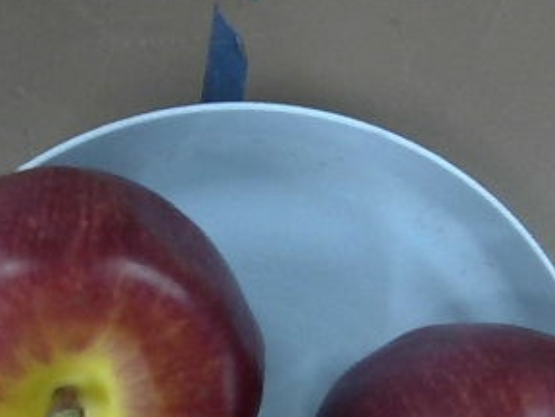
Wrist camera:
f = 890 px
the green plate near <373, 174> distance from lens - no green plate in this image
